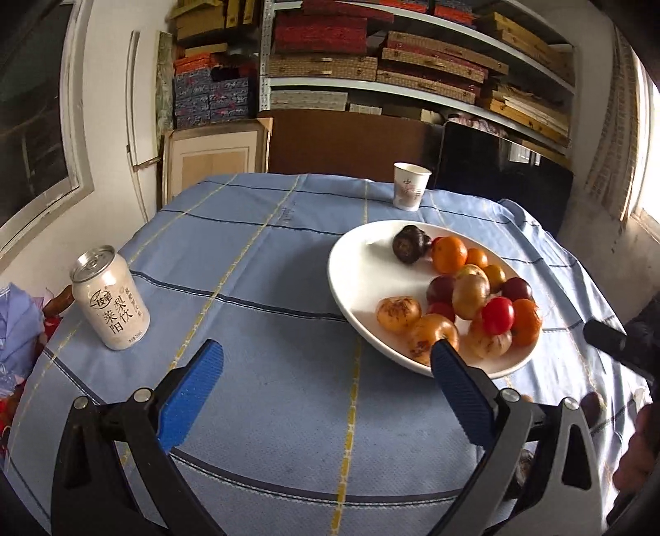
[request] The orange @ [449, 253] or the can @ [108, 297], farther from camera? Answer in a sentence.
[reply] The orange sits farther back.
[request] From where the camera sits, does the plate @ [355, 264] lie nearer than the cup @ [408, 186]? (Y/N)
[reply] Y
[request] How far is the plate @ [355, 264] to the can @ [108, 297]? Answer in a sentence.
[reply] My estimate is 10.2 inches.
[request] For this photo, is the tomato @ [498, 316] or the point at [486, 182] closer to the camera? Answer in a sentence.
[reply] The nearer one is the tomato @ [498, 316].
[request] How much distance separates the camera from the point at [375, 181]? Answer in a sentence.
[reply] It's roughly 48.8 inches from the lens.
